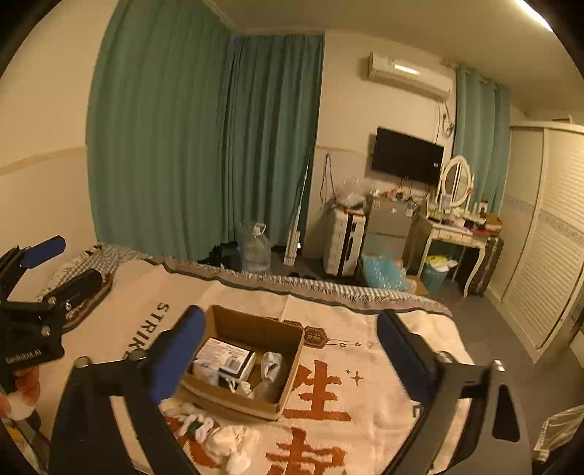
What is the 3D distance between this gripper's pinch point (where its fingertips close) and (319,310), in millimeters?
539

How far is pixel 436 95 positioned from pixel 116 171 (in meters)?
2.70

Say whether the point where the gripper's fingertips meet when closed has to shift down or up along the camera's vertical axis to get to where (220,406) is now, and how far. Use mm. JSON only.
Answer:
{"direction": "down", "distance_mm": 291}

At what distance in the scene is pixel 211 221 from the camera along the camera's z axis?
2.14 metres

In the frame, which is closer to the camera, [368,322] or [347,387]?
[347,387]

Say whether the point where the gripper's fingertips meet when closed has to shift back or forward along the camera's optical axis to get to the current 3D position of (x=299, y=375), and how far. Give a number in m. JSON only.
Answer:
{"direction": "forward", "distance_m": 0.321}

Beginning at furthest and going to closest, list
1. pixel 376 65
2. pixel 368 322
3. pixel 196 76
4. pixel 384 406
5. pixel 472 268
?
pixel 472 268 → pixel 376 65 → pixel 196 76 → pixel 368 322 → pixel 384 406

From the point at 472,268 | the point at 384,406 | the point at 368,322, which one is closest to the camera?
the point at 384,406

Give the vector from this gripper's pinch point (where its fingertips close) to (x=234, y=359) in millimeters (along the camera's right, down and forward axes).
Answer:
(-118, 198, 278)

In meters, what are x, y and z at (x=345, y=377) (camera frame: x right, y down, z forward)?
(0.124, 0.305, 0.444)

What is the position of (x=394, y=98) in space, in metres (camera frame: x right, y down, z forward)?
(0.996, -1.414, 1.673)

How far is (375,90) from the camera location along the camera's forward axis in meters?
1.68

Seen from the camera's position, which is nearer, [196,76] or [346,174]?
[196,76]

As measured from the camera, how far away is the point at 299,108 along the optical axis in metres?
1.90

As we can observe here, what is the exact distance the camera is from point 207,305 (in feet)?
1.97

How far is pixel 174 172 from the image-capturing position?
1.39 m

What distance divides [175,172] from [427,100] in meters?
2.40

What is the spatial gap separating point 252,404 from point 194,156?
5.872 feet

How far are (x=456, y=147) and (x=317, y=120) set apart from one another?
146.5 cm

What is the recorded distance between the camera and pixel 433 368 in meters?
0.06

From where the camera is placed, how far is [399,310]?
2.096ft

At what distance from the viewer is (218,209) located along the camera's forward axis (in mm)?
2285

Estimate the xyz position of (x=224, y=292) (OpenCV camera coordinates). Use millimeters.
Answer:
(-209, 148, 667)

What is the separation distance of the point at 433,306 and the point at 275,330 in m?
0.58

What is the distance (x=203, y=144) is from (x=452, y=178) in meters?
2.41

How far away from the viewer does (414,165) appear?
6.028 ft

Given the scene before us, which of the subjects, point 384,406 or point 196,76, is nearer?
point 384,406
